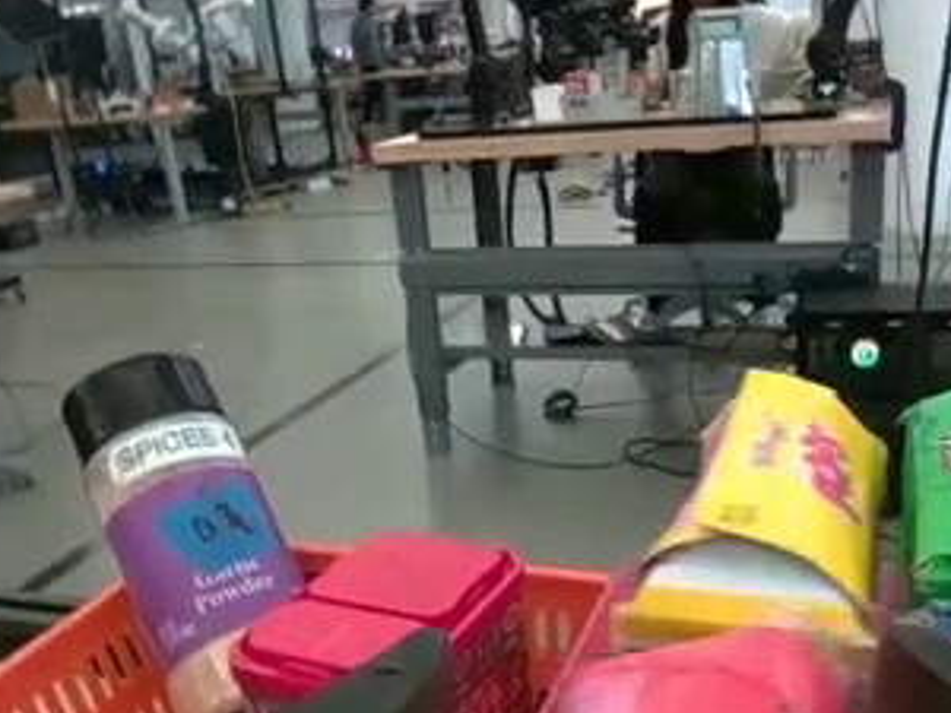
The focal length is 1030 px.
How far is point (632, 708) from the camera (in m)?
0.108
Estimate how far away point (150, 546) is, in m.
0.279
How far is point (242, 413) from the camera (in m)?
3.196
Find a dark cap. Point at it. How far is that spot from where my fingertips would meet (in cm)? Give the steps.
Where the fingertips would meet: at (662, 666), depth: about 10.9 cm
Dark cap: at (153, 388), depth: about 30.0 cm
Ahead = object depth - fingertip depth = 30.0 - 10.9 = 19.1 cm
Right of the fingertips: about -13.1 cm
Down from the fingertips: about -4.9 cm
Distance = sqrt(ahead^2 + right^2 + down^2) = sqrt(19.1^2 + (-13.1)^2 + (-4.9)^2) = 23.7 cm
